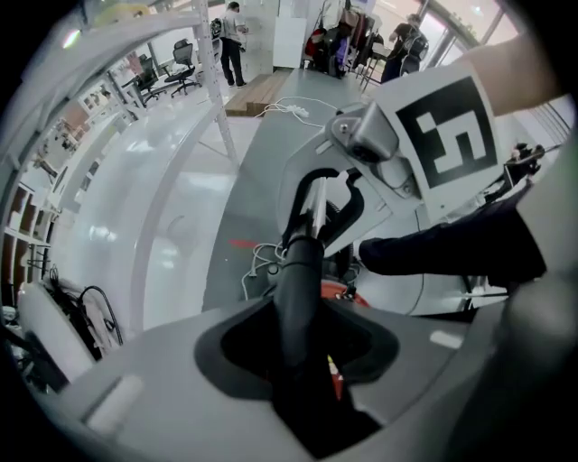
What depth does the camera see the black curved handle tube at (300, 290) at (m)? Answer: 0.093 metres
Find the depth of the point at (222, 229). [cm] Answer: 60.5 centimetres
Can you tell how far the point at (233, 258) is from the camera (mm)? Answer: 572 millimetres
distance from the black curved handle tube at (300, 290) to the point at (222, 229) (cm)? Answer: 61.6 centimetres
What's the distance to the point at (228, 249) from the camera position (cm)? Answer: 58.0 centimetres
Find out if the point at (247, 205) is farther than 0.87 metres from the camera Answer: no
